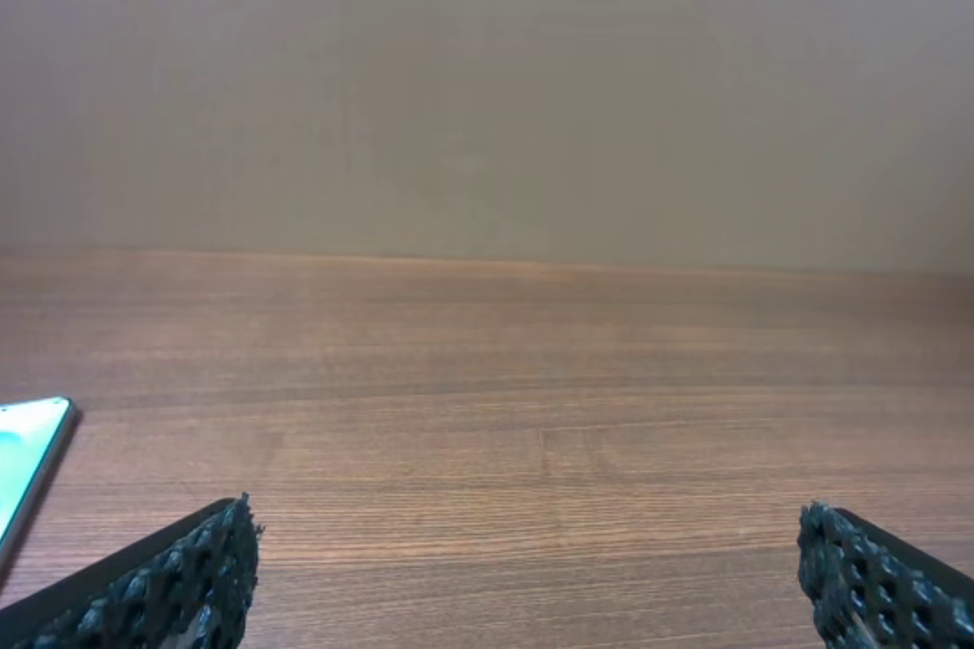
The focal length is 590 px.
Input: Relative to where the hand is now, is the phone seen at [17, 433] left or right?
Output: Left
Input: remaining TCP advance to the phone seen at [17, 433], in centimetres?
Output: 19.9 cm
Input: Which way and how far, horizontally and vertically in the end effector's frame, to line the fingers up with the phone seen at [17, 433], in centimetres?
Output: 30.0 cm left, 12.9 cm down
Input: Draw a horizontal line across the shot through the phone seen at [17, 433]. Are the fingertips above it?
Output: No
